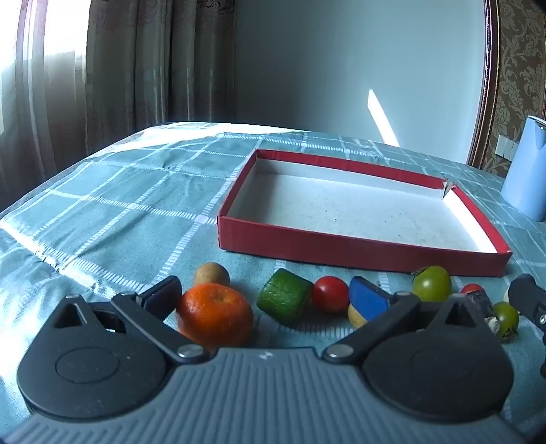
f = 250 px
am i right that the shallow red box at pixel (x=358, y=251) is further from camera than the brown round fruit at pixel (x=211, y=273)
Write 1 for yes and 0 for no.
1
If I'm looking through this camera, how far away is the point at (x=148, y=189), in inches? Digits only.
12.0
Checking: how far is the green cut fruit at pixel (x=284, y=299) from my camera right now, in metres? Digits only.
0.147
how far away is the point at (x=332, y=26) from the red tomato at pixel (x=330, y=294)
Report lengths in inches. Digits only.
47.8
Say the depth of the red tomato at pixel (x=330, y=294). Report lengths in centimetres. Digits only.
15.9
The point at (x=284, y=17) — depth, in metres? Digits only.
0.958
